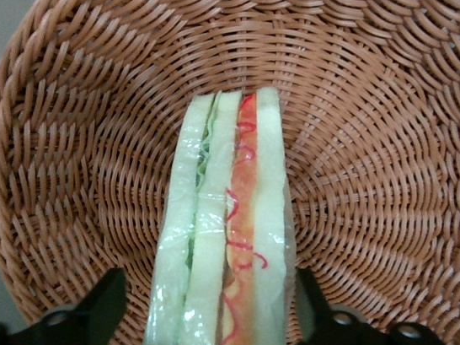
Input: how should u move the fingers to reach the sandwich at [227, 245] (side, height, depth)
(1) 0.3 in to the right, 1.1 in up, 1.2 in back
(2) 0.3 in to the right, 1.1 in down, 1.2 in back
Output: 1
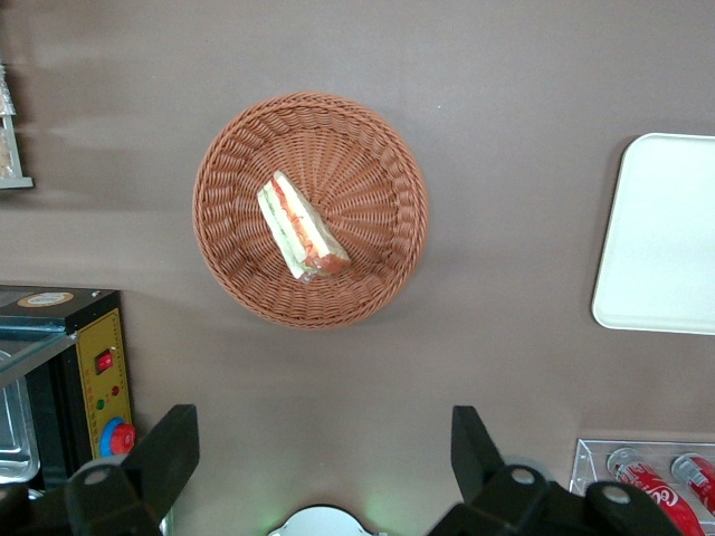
Input: how should u move the fingers to reach the sandwich at [302, 229] (side, height, depth)
(1) 2.1 in to the right, 1.8 in up, 13.7 in forward
(2) 2.1 in to the left, 1.8 in down, 13.7 in forward
(3) 2.1 in to the right, 1.8 in down, 13.7 in forward
(4) 2.1 in to the left, 1.8 in up, 13.7 in forward
Output: 4
